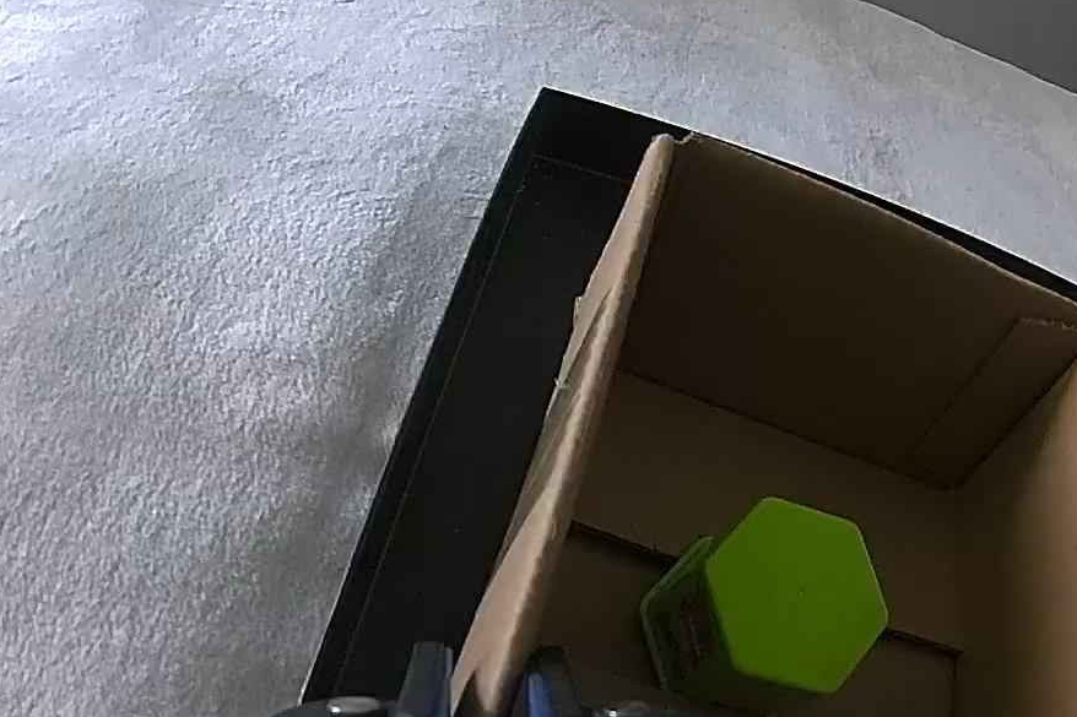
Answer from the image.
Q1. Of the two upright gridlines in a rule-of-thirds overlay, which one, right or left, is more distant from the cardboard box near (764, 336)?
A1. left

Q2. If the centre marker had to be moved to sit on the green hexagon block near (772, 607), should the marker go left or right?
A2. right

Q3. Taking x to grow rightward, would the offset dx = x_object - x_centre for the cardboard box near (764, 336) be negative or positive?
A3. positive

